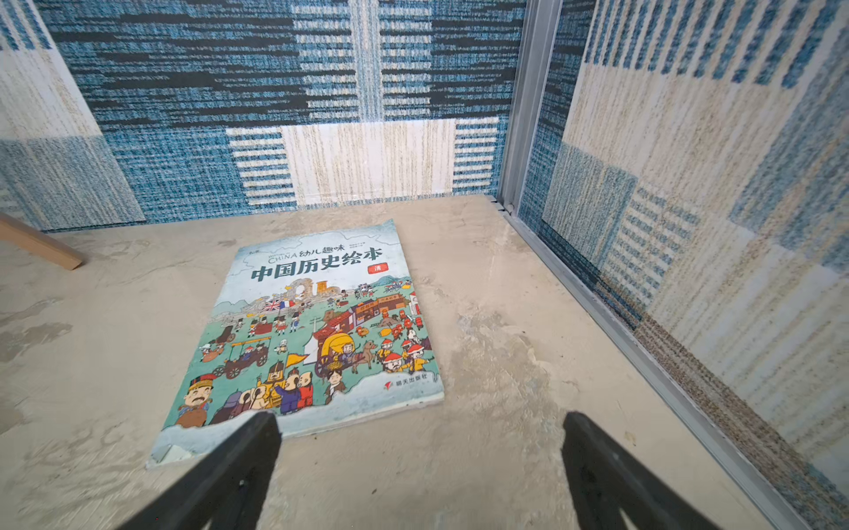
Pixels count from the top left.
Q: Do you know how far the fingertips are from the picture book seen at [313, 330] (inches)?
A: About 7.7 inches.
